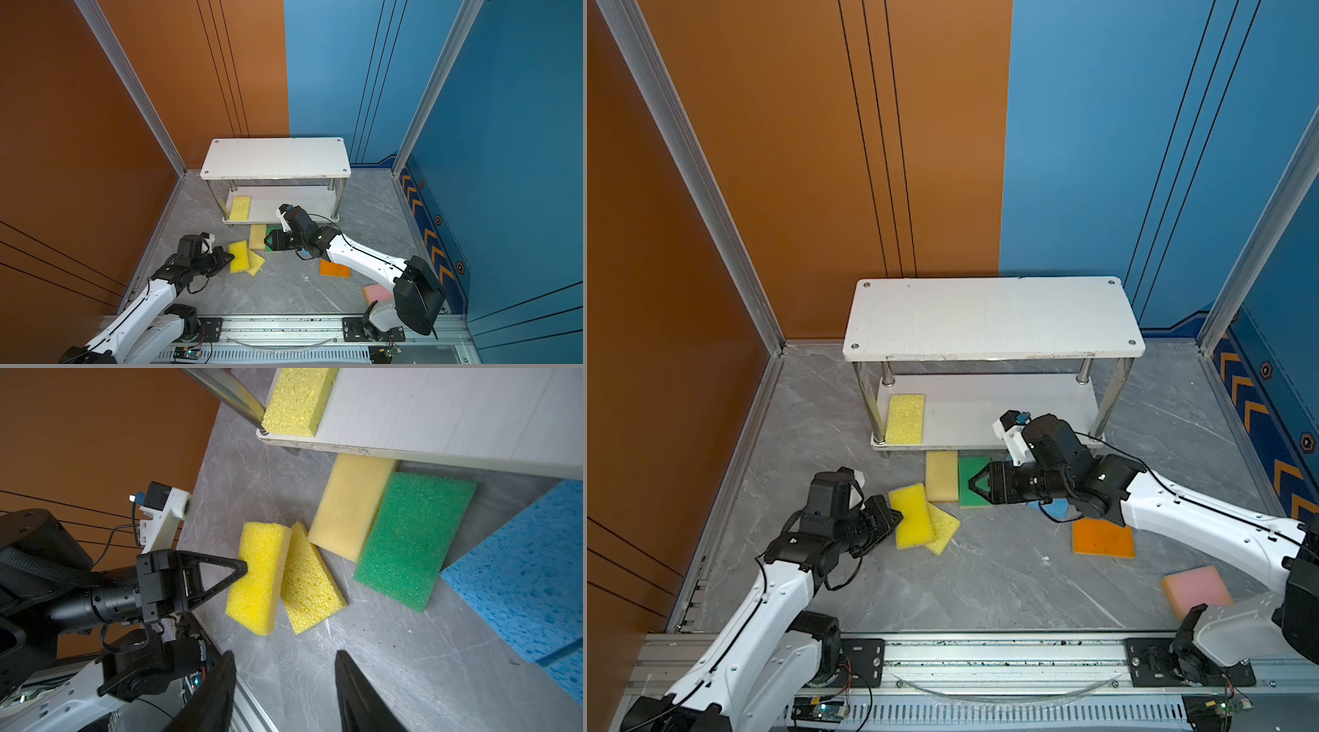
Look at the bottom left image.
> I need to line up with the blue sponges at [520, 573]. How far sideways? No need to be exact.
18 cm to the right
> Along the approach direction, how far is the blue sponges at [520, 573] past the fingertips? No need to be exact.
6 cm
